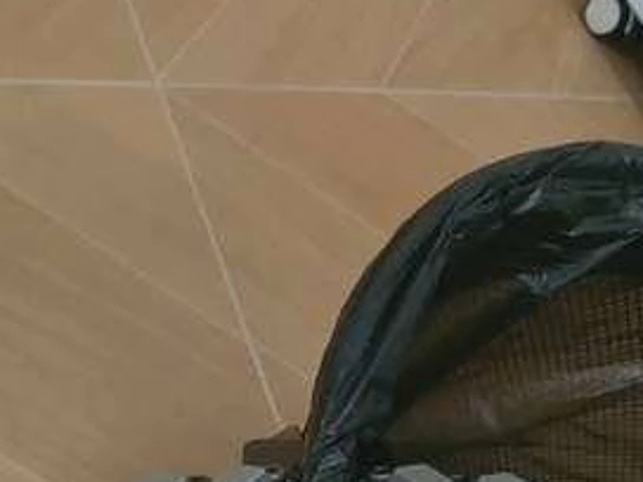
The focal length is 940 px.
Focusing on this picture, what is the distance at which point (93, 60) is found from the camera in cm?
61.9

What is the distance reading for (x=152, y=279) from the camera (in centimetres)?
54.4

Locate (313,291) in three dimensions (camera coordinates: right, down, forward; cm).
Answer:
(-0.6, 3.3, 59.4)

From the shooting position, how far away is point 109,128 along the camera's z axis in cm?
59.3

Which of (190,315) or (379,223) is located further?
(379,223)

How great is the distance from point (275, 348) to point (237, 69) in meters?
0.229

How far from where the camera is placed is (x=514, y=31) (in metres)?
0.888

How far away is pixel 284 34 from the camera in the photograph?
0.727m

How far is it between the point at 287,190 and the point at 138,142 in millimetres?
106

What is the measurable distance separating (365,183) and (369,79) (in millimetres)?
112

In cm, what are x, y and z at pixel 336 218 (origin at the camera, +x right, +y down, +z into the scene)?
(0.9, -1.5, 64.3)

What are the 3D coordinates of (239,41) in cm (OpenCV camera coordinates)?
(-6.2, -15.1, 69.9)

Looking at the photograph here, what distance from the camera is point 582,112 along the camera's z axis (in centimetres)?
86.5

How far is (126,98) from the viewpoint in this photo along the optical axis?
61.4 centimetres

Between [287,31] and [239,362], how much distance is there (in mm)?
304

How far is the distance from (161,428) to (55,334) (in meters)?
0.077

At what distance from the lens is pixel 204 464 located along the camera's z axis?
0.496 m

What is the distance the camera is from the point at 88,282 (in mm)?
522

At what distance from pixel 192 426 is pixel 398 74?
0.380 metres
